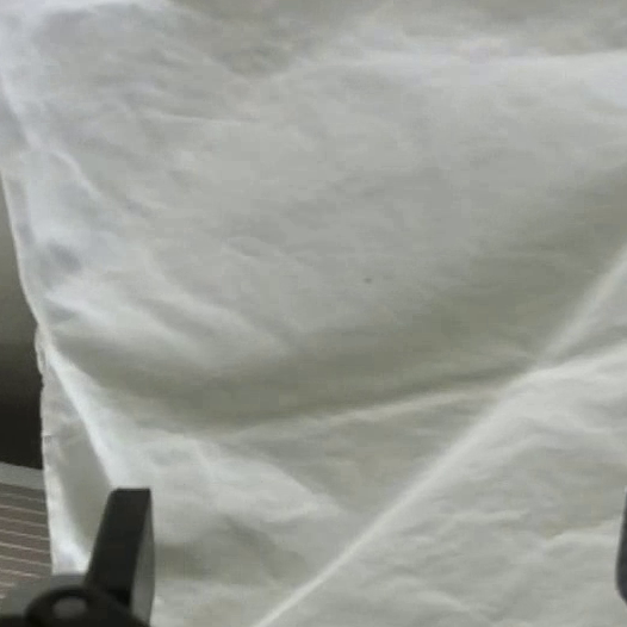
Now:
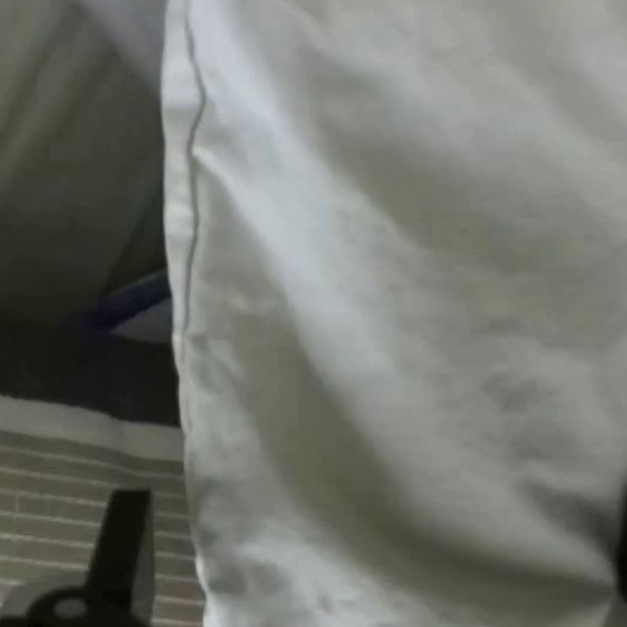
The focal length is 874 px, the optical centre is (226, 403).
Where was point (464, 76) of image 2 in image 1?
[115, 312]
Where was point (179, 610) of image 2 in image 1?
hidden
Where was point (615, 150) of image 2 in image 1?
[200, 338]
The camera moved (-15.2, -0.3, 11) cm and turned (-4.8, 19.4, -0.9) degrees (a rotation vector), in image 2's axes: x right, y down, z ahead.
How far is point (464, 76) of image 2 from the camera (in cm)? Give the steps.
In image 1: (115, 312)
Lens distortion: small
Without the rotation = (115, 312) rotated by (4.8, -19.4, 0.9) degrees = (-214, 218)
Parallax in x = -214 − 464 = -678 px
Pixels from centre = -214 − 226 = -440 px
Depth = (focal length × move right − pixels from centre × move ahead) / parallax = (874 × (-15.2) − (-440) × 11) / (-678) = (-13284.8 − (-4840)) / (-678) = -8444.8 / (-678) = 12.5 cm
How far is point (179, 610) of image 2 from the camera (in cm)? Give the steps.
In image 1: hidden, so can't triangulate
Estimated depth ≈ 21.4 cm
